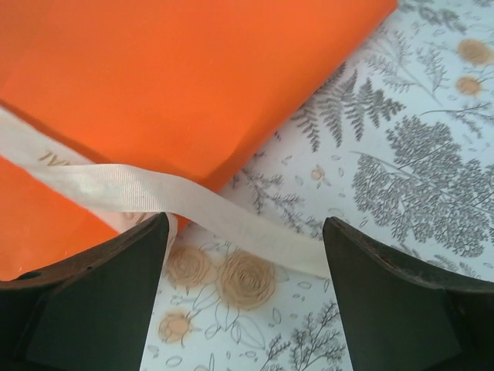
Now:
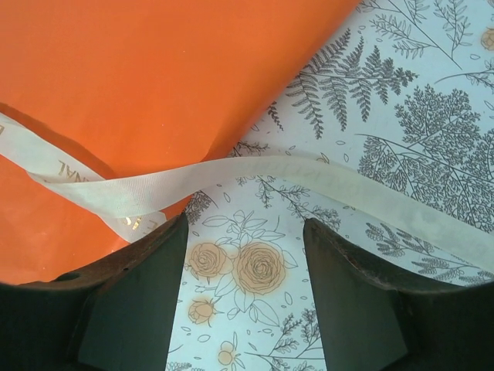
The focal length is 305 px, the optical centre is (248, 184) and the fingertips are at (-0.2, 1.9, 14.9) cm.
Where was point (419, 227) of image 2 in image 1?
[412, 246]
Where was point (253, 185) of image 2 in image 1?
[246, 190]
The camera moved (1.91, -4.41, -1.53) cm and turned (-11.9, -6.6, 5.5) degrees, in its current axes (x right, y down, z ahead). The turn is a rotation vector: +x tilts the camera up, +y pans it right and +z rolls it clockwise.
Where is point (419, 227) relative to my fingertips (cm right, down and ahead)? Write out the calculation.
In image 1: (412, 246)
Lens distortion: small
With the camera's turn undone = (412, 246) rotated by (11.9, 6.6, -5.5) degrees = (460, 165)
Parallax in y = 165 - 227 = -62 px
Pixels from centre = 165 - 184 = -19 px
Depth = (focal length * move down - pixels from centre * move ahead) / parallax = (305 * (-4.41) - (-19) * (-1.53)) / (-62) = (-1345.05 - 29.07) / (-62) = -1374.12 / (-62) = 22.2 cm
Right of the camera = (x - centre x) * depth / focal length = (419 - 248) * 22.2 / 305 = 12.4 cm
Down from the camera = (y - centre y) * depth / focal length = (227 - 184) * 22.2 / 305 = 3.1 cm
Offset = (right, down, depth) - fingertips = (12.4, 3.1, 22.2) - (-0.2, 1.9, 14.9) = (12.6, 1.2, 7.3) cm
Between the fingers? no
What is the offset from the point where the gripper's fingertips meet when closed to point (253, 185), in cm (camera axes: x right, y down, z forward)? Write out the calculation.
In image 1: (246, 190)
Lens distortion: small
With the camera's turn undone = (246, 190) rotated by (11.9, 6.6, -5.5) degrees = (279, 124)
Parallax in y = 124 - 185 = -61 px
Pixels from centre = 124 - 184 = -60 px
Depth = (focal length * move down - pixels from centre * move ahead) / parallax = (305 * (-4.41) - (-60) * (-1.53)) / (-61) = (-1345.05 - 91.8) / (-61) = -1436.85 / (-61) = 23.6 cm
Right of the camera = (x - centre x) * depth / focal length = (253 - 248) * 23.6 / 305 = 0.4 cm
Down from the camera = (y - centre y) * depth / focal length = (185 - 184) * 23.6 / 305 = 0.1 cm
Offset = (right, down, depth) - fingertips = (0.4, 0.1, 23.6) - (-0.2, 1.9, 14.9) = (0.6, -1.8, 8.7) cm
Between the fingers? no
